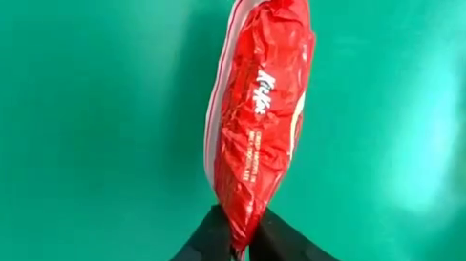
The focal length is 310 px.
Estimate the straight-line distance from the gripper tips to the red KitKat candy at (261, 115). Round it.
0.04 m
